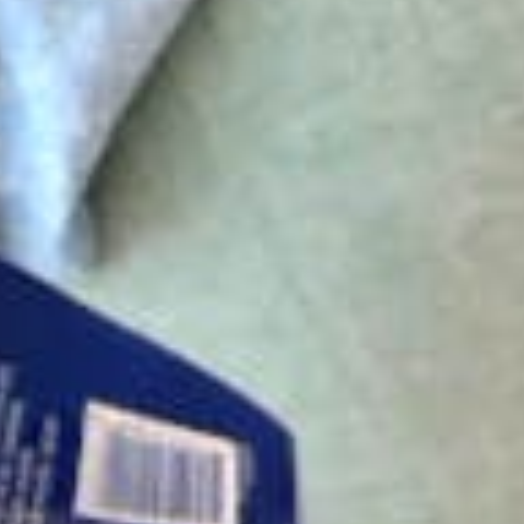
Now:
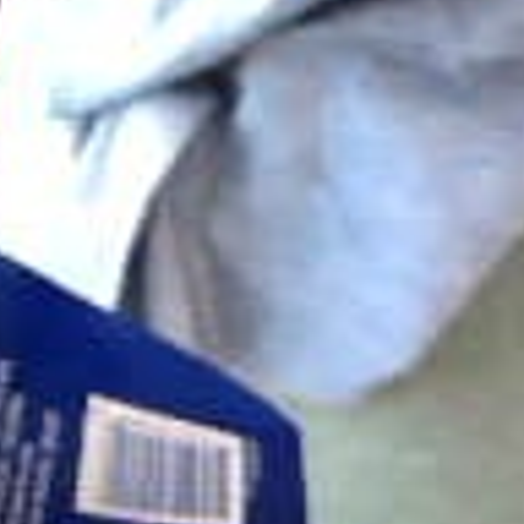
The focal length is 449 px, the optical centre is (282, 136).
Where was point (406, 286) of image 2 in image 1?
[50, 148]
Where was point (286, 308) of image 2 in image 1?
[4, 188]
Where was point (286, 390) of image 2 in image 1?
[35, 268]
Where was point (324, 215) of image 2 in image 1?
[3, 94]
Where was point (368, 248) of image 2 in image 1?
[26, 118]
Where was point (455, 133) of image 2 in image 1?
out of view
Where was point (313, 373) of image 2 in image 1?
[37, 245]
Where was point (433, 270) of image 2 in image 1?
[63, 125]
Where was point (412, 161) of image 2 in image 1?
[32, 24]
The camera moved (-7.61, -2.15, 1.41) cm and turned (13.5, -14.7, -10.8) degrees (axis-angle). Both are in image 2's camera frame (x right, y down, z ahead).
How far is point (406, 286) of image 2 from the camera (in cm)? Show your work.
Match in image 1: (50, 148)
Lens distortion: too large to triangulate
Depth ≈ 12.2 cm
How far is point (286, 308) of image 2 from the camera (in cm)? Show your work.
Match in image 1: (4, 188)
Lens distortion: too large to triangulate
Depth ≈ 15.9 cm
